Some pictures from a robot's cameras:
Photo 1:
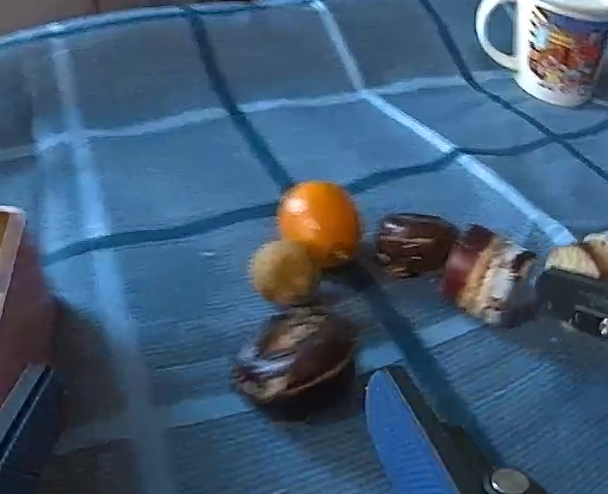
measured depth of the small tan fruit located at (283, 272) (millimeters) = 207
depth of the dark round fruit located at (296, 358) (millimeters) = 164
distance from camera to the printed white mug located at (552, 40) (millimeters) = 361
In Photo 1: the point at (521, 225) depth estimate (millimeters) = 254
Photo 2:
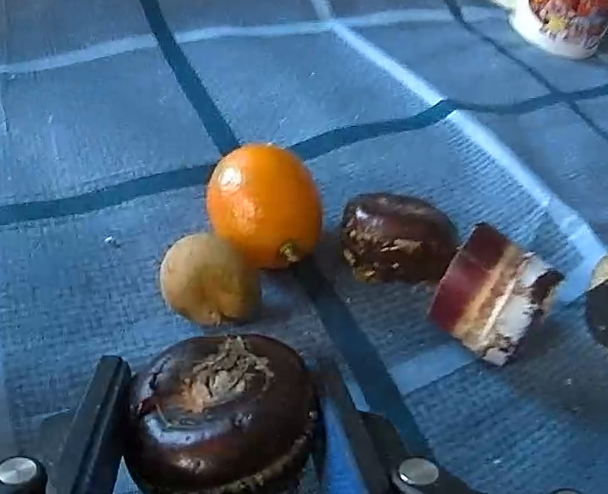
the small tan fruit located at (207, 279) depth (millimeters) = 140
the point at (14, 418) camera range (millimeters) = 121
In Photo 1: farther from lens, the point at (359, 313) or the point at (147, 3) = point at (147, 3)
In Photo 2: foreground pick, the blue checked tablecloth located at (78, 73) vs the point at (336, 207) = point at (336, 207)
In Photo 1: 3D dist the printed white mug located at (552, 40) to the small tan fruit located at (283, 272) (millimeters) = 309
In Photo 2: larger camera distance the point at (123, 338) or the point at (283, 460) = point at (123, 338)
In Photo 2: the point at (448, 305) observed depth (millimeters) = 146
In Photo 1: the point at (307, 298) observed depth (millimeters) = 212
